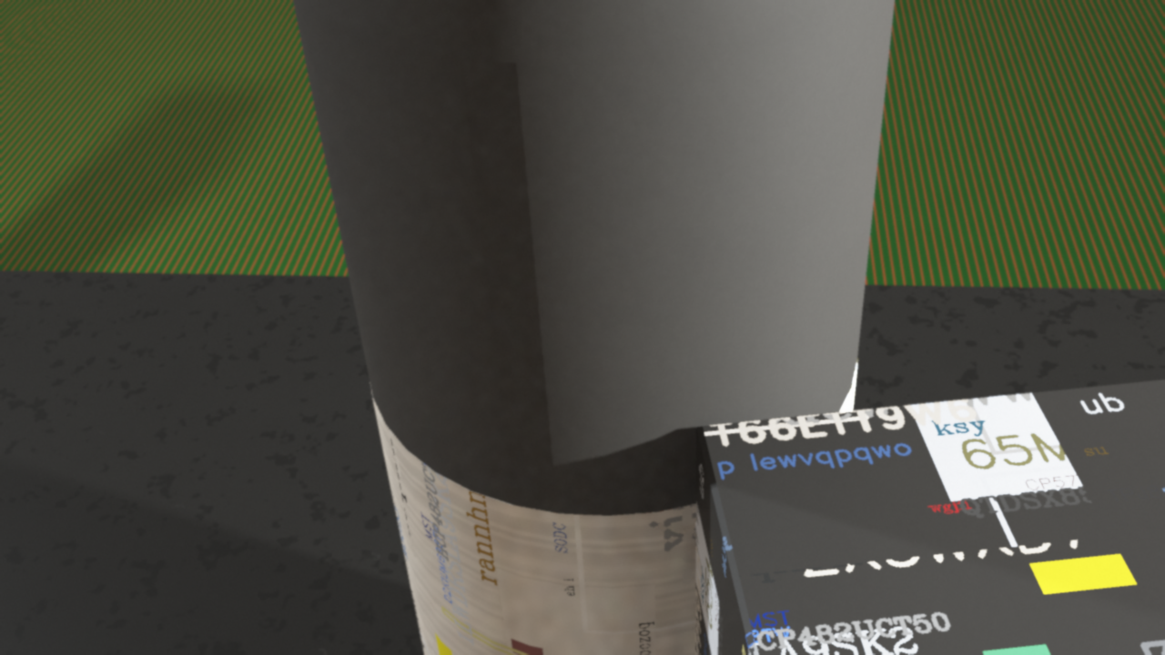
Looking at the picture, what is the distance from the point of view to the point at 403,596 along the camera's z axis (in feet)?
1.29

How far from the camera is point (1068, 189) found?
6.441 ft

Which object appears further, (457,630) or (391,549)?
(391,549)

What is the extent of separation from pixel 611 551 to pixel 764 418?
3.3 centimetres

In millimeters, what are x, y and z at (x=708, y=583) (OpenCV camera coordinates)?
(19, 39, 196)

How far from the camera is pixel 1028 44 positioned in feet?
7.67

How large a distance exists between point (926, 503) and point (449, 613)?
98 millimetres

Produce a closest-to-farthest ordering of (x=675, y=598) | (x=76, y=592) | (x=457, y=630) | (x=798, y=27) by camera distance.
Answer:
(x=798, y=27) < (x=675, y=598) < (x=457, y=630) < (x=76, y=592)

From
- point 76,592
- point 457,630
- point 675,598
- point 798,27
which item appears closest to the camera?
point 798,27

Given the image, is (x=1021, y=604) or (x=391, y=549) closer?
(x=1021, y=604)

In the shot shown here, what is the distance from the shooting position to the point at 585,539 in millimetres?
206

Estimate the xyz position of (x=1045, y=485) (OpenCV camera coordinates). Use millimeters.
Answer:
(63, 22, 178)

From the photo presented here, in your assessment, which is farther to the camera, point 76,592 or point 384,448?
point 76,592

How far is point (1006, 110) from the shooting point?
7.075 feet

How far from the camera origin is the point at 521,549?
21.1cm

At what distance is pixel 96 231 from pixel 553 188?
6.542 ft

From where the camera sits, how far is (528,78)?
15.6cm

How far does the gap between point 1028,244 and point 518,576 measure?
5.817 feet

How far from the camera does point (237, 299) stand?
0.51 metres

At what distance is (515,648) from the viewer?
0.23 m

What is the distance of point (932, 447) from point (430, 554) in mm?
92

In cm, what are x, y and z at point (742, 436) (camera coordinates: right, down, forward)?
(2.3, 1.6, 18.9)

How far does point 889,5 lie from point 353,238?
8.4 centimetres
